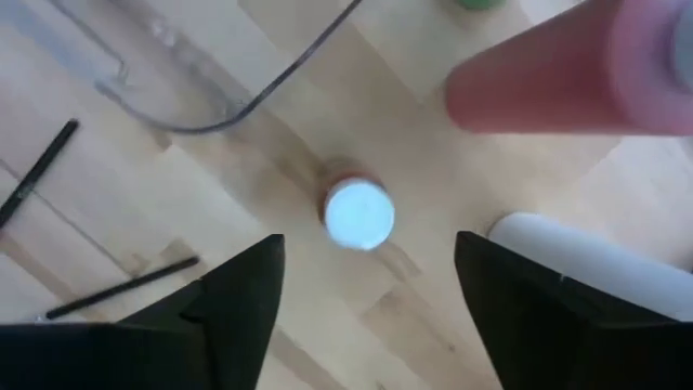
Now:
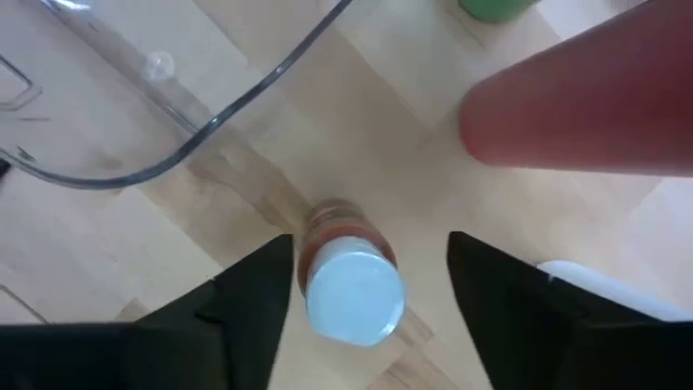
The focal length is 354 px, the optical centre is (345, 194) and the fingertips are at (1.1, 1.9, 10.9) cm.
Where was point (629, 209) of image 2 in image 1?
[587, 170]
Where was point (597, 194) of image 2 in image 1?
[560, 157]
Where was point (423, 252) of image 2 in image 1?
[415, 202]
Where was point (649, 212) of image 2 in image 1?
[603, 173]
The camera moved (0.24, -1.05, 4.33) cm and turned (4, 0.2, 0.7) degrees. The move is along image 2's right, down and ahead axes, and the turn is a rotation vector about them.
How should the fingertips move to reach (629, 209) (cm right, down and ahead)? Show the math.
Match in image 1: (587, 170)
Lens distortion: small
Without the rotation = (587, 170) rotated by (-4, -0.2, -0.7) degrees = (584, 192)
Disparity in x = 584 - 629 = -45 px
Pixels from centre = 584 - 345 = 239 px
Depth = (focal length × move right - pixels from centre × move ahead) / disparity = (354 × 0.24 - 239 × 4.33) / (-45) = (84.96 - 1034.87) / (-45) = -949.91 / (-45) = 21.1 cm
Right of the camera ≈ 17.2 cm
Down from the camera ≈ 0.9 cm
From the fingertips = (right, down, depth) - fingertips = (17.2, 0.9, 21.1) - (1.1, 1.9, 10.9) = (16.1, -1.0, 10.2) cm
Would the fingertips close on that exact spot? no
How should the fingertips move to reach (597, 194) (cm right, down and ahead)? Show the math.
Match in image 1: (560, 157)
Lens distortion: small
Without the rotation = (560, 157) rotated by (-4, -0.2, -0.7) degrees = (557, 179)
Disparity in x = 557 - 597 = -40 px
Pixels from centre = 557 - 345 = 212 px
Depth = (focal length × move right - pixels from centre × move ahead) / disparity = (354 × 0.24 - 212 × 4.33) / (-40) = (84.96 - 917.96) / (-40) = -833 / (-40) = 20.8 cm
Right of the camera ≈ 15.0 cm
Down from the camera ≈ 0.0 cm
From the fingertips = (right, down, depth) - fingertips = (15.0, 0.0, 20.8) - (1.1, 1.9, 10.9) = (13.9, -1.9, 9.9) cm
Would the fingertips close on that exact spot? no
